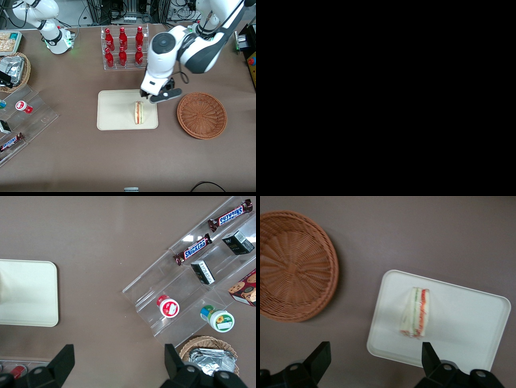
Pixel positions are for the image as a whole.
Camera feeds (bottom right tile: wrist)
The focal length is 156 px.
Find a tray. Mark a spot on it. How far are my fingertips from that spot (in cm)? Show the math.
Where the fingertips would meet: at (377, 343), depth ≈ 16.3 cm
Tray: at (468, 328), depth ≈ 46.0 cm
Ahead = object depth - fingertip depth = 46.0 - 16.3 = 29.7 cm
Right of the fingertips ≈ 24.8 cm
Down from the fingertips ≈ 4.9 cm
Total distance = √(ahead² + right² + down²) = √(29.7² + 24.8² + 4.9²) = 39.0 cm
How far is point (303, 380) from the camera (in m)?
0.088
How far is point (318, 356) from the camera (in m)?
0.122
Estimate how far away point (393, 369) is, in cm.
48.1
